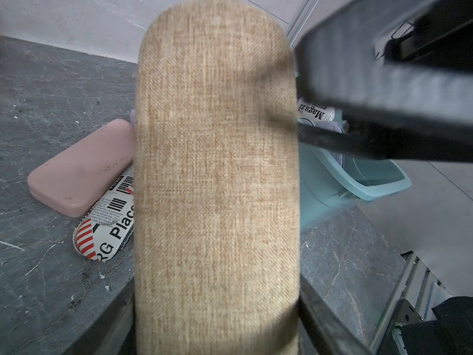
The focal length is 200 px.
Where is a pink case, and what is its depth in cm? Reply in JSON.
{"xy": [70, 181], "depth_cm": 23.7}
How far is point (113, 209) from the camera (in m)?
0.236
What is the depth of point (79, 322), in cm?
18.9
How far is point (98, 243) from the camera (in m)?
0.208
